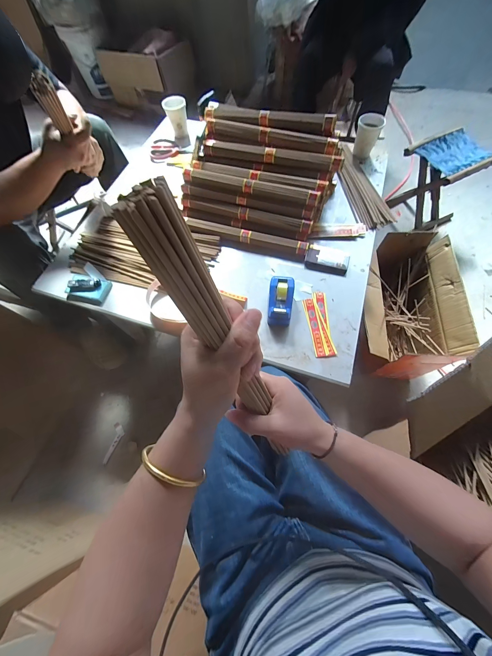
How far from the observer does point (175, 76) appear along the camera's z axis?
1402 millimetres

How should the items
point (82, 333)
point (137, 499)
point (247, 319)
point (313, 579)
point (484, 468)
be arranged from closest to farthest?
point (247, 319)
point (137, 499)
point (313, 579)
point (484, 468)
point (82, 333)

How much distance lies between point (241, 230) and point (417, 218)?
97.0 cm

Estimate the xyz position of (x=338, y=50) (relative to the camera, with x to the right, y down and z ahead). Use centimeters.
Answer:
(39.1, -116.9, 103.4)

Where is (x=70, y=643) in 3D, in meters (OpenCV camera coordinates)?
(-0.129, 0.232, 0.181)

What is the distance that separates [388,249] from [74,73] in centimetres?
227.6

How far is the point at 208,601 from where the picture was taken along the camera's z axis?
37.2 cm

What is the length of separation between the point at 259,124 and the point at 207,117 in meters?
0.14

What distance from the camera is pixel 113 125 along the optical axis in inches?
62.61

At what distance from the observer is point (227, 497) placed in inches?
15.44

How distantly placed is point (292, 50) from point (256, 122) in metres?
1.22

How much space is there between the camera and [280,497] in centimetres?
44.6

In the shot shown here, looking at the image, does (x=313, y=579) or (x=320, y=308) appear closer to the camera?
(x=313, y=579)

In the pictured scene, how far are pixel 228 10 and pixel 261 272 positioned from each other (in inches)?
71.80

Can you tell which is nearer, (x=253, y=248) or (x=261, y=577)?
(x=261, y=577)

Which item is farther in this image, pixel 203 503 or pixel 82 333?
pixel 82 333

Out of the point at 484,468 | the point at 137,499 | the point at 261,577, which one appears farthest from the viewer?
the point at 484,468

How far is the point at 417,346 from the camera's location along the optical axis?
778mm

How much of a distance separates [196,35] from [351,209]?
5.821 ft

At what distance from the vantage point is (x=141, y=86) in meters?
1.51

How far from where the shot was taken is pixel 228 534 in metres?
0.38

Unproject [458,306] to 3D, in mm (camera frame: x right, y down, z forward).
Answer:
(601, -60, 697)

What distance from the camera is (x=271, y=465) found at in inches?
18.56
